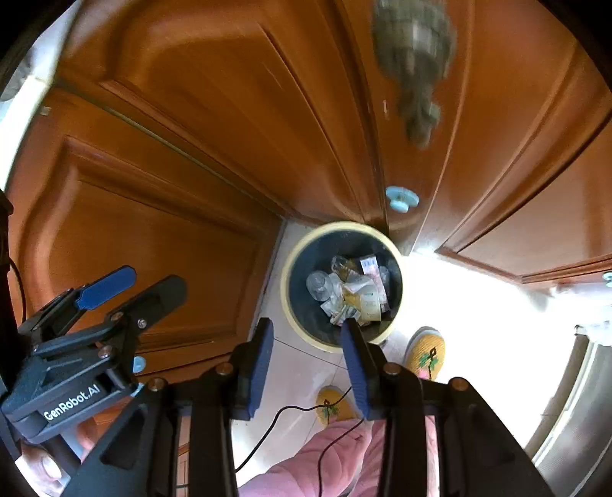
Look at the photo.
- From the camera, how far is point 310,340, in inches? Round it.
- 16 inches
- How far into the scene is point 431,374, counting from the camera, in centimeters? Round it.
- 47 centimeters
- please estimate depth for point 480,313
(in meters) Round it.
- 0.49 meters
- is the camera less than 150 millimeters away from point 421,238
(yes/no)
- no
